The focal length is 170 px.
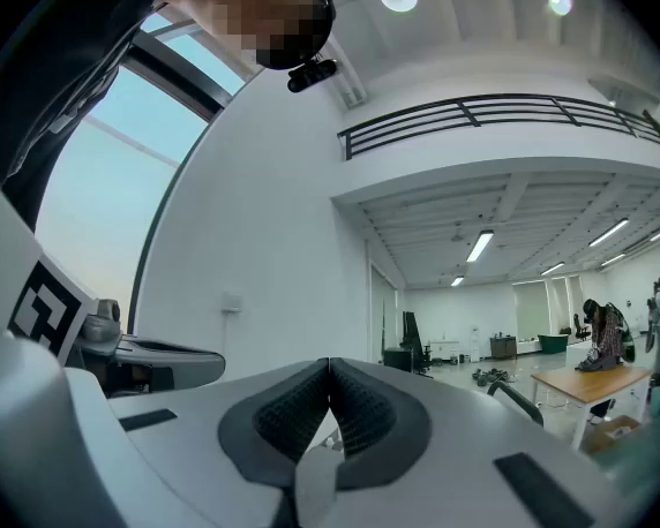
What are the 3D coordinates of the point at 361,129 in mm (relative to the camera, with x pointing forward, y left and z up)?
(2069, -438, 1874)

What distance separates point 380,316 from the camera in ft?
11.862

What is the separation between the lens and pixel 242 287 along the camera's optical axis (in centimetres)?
78.0

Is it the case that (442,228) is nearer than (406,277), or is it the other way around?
(442,228)

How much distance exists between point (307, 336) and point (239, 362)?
53.2 centimetres

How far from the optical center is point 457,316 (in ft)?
15.641

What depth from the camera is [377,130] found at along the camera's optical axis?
188.1 cm

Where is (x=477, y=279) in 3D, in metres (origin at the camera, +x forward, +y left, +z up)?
(4.671, -4.810, -0.467)

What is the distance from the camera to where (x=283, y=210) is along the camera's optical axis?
1.099 m

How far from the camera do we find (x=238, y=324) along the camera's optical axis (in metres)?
0.722

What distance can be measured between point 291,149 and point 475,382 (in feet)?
17.303

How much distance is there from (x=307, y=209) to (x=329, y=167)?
2.632 ft

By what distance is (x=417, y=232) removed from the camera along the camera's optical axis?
2636 mm

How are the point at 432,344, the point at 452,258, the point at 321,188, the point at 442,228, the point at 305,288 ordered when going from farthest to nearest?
the point at 432,344
the point at 452,258
the point at 442,228
the point at 321,188
the point at 305,288

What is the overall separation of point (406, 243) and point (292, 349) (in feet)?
9.184

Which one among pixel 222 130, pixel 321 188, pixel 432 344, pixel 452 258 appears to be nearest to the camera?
pixel 222 130

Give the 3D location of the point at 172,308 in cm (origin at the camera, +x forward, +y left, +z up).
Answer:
(49.7, 58.0, -15.8)

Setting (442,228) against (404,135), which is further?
(442,228)

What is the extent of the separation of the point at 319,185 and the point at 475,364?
20.704 feet

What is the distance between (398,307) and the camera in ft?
17.486

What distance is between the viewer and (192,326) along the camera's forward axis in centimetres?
54.6

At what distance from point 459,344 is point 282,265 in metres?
6.169

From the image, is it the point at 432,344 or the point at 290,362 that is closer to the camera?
the point at 290,362
